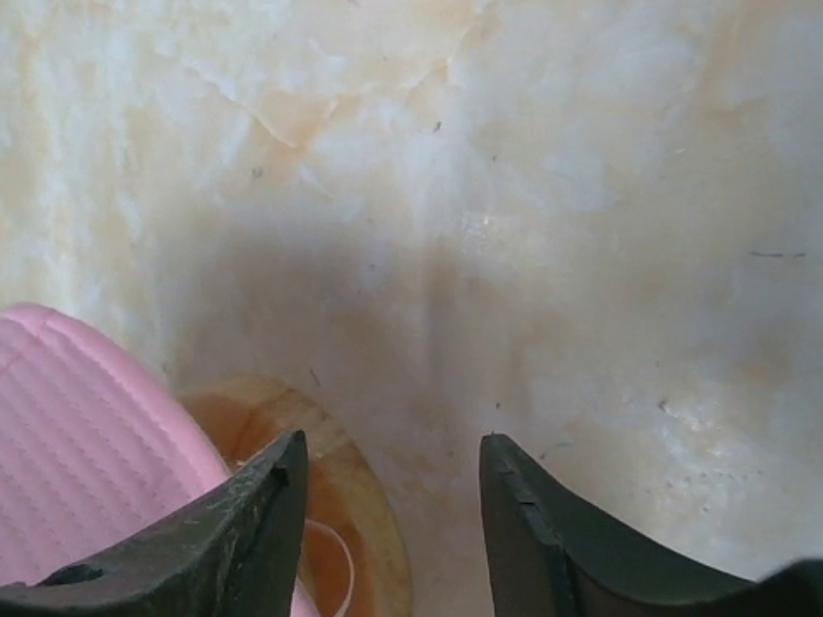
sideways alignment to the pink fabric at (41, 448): Left: 0.09 metres
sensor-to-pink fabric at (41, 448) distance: 0.17 metres
